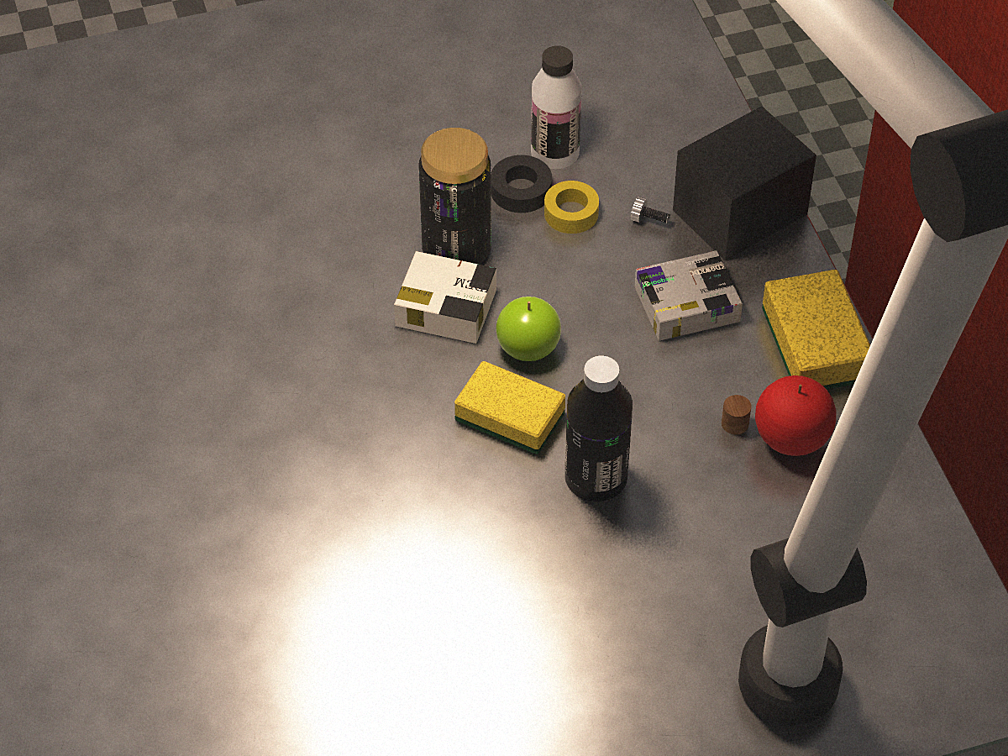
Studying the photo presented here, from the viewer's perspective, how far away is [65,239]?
2.297 m

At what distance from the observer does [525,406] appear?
213.1 cm

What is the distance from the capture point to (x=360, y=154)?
237.0 centimetres

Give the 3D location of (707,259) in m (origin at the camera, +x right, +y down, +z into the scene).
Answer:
(0.196, -0.114, 2.244)

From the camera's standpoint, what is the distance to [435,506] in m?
2.096

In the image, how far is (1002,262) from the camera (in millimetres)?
2704

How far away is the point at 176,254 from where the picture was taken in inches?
89.95

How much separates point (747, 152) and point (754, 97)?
1.539m

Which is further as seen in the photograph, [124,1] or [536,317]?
[124,1]

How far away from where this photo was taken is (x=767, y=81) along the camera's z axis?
149.07 inches

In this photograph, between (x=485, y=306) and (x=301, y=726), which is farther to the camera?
(x=485, y=306)

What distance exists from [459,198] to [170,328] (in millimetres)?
304

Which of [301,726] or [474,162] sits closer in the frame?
[301,726]

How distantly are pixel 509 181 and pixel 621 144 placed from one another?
0.125 m

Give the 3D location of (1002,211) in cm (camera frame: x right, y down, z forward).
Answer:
(28.2, -9.4, 132.4)

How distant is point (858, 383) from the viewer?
1570 mm

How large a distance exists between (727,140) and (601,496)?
1.304ft
